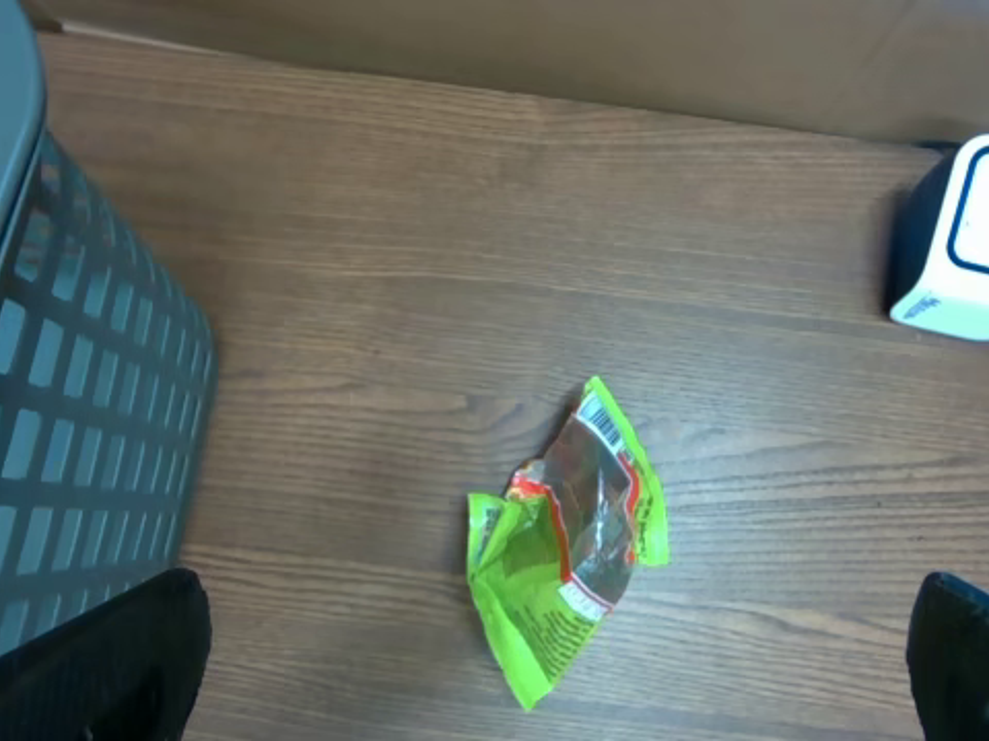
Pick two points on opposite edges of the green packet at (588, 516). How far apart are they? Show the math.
Physical size ≈ 14.7 cm
Edge pixels: (482, 619), (648, 459)
Size in pixels = √((648 − 482)² + (619 − 459)²) = 231 px
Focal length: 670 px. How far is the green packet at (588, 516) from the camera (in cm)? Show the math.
Depth = focal length × physical size ÷ size in pixels = 670 × 14.7 ÷ 231 = 42.6 cm
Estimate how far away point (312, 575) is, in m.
0.447
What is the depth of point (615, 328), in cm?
50.1
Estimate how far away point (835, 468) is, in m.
0.483
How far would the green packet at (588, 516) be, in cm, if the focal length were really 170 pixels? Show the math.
Depth = focal length × physical size ÷ size in pixels = 170 × 14.7 ÷ 231 = 10.8 cm
